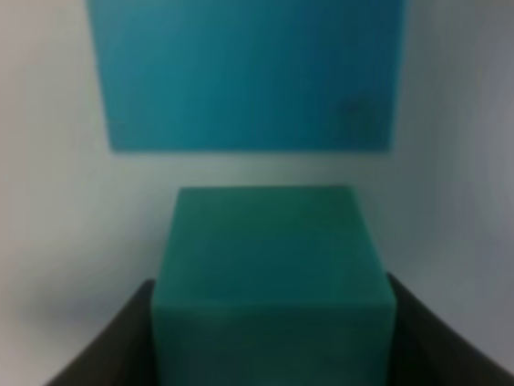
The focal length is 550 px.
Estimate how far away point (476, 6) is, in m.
0.104
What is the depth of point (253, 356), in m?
0.101
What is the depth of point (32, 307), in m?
0.103
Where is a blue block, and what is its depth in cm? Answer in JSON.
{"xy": [232, 48], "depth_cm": 10.6}
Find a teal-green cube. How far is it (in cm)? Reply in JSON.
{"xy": [242, 324], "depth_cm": 9.8}
